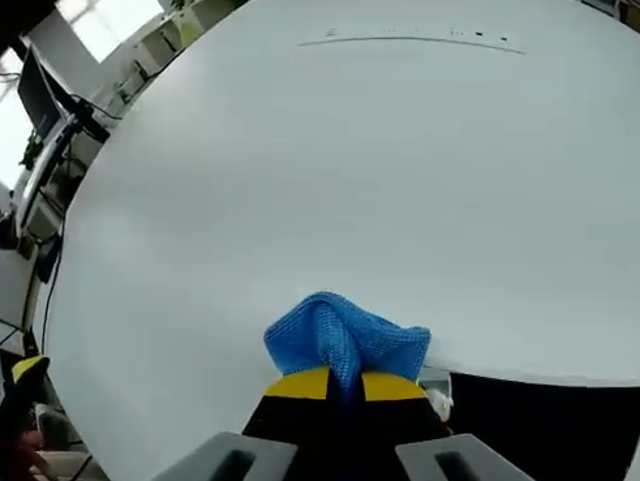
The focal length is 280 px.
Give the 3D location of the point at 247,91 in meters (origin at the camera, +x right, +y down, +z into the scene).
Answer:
(-0.090, -0.181, 0.292)

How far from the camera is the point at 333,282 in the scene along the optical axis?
0.157m

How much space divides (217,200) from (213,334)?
111 mm

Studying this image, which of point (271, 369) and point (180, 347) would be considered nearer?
point (271, 369)

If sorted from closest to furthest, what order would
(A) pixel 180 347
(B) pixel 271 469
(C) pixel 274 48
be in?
1. (B) pixel 271 469
2. (A) pixel 180 347
3. (C) pixel 274 48

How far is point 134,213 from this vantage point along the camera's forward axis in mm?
261

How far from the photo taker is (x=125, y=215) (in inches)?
10.55

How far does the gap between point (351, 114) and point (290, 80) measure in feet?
0.370

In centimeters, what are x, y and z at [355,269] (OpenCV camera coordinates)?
(2.0, 1.7, 15.7)

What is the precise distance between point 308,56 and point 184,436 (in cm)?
40.8

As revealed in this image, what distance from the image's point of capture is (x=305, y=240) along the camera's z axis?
6.88 inches

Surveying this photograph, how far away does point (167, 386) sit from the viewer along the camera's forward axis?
15.9cm

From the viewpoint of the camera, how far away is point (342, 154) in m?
0.198

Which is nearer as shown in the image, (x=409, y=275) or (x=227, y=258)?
(x=409, y=275)

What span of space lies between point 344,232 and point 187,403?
0.161 m

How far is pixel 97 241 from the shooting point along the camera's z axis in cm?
27.6

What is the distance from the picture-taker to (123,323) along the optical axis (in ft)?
0.654

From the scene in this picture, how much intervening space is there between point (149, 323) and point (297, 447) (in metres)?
0.191

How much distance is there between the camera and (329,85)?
24.5 centimetres

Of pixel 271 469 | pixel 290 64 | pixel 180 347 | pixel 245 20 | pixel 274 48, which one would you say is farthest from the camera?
pixel 245 20

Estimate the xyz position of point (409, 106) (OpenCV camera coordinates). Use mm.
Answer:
(74, -113, 201)

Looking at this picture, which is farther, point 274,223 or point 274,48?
point 274,48

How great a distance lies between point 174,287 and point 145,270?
5.0 centimetres
